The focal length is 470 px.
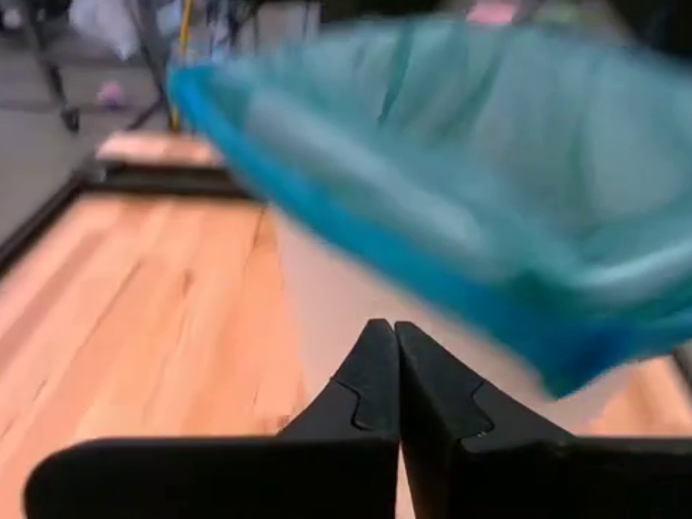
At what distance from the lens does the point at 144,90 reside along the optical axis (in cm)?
296.6

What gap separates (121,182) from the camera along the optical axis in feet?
2.215

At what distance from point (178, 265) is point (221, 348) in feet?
0.481

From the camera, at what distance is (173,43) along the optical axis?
242.5cm

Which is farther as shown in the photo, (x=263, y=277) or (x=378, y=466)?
(x=263, y=277)

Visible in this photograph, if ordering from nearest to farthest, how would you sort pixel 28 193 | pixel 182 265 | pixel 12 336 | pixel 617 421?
1. pixel 617 421
2. pixel 12 336
3. pixel 182 265
4. pixel 28 193

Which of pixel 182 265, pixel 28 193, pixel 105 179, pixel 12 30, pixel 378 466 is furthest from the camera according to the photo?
pixel 12 30

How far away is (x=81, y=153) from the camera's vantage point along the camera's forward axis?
2412mm

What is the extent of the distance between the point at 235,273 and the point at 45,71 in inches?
99.54

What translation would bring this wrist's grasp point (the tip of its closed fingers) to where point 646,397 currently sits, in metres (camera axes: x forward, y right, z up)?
(0.311, 0.265, -0.107)

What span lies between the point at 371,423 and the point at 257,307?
459mm

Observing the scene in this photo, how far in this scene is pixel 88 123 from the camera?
2689 mm

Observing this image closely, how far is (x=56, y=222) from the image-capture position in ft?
2.042

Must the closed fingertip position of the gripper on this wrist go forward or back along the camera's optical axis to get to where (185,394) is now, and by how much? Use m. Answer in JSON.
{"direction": "forward", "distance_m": 0.314}

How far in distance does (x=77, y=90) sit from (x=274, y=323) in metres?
3.151

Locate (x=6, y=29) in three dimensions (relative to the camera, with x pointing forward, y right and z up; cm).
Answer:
(364.6, -263.4, 178.4)

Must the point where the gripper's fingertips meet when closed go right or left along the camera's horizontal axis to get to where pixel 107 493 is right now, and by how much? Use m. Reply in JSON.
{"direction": "left", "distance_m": 0.030}

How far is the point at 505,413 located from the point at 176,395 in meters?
0.412

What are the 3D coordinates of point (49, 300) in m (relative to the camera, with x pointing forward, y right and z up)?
(0.512, -0.324, -0.045)

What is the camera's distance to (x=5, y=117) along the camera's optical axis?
8.953 ft

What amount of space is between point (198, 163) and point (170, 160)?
4.7cm

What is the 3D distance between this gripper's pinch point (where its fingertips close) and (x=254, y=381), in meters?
0.353

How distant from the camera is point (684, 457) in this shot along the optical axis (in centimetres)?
3.5

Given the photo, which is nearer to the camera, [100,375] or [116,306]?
[100,375]

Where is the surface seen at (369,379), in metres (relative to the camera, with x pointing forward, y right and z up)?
(0.074, 0.004, -0.019)

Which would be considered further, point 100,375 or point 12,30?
point 12,30

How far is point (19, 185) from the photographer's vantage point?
2168 millimetres
